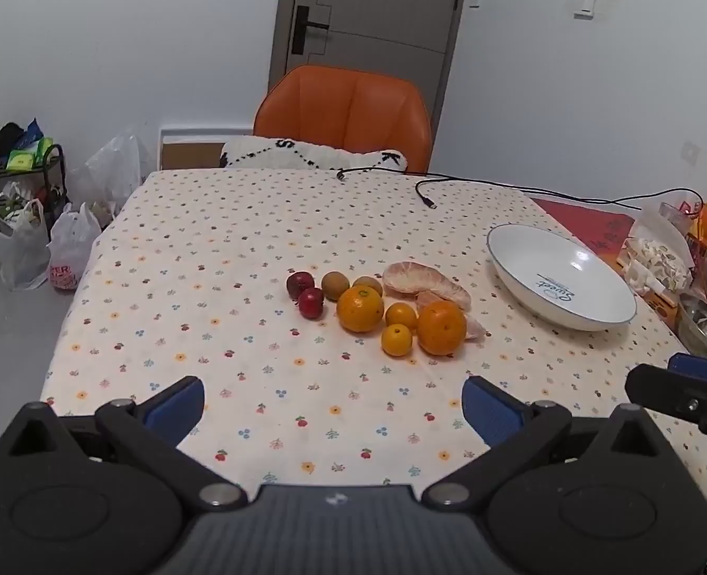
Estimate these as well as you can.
- Which one is more distant from the lens: the floral-print tablecloth @ x=213, y=262 or the point at x=483, y=27? Answer in a sentence.
- Looking at the floral-print tablecloth @ x=213, y=262 and the point at x=483, y=27, the one further back is the point at x=483, y=27.
- Between the point at x=419, y=76 and the point at x=48, y=145, which is further from where the shot was taken? Answer in a sentence.
- Between the point at x=48, y=145 and the point at x=419, y=76, the one lying at greater depth is the point at x=419, y=76.
- How far into the scene is the point at x=446, y=289, counting from the camera? Answer in a sentence.
- In this image, the depth of the point at x=446, y=289 is roughly 366 mm.
- From where the camera sits, does the point at x=212, y=166 lie nearer than the point at x=261, y=550? Yes or no?
- no
- Tell me the distance from the viewpoint to the point at x=195, y=204. Answer in a sentence.
- From the viewpoint of this photo, the point at x=195, y=204 is 463 mm away.
- how far is the floral-print tablecloth @ x=213, y=262 from the point at x=446, y=289 in real life
Answer in a sentence.
- Taking depth into account, the point at x=446, y=289 and the floral-print tablecloth @ x=213, y=262 are 225 mm apart.
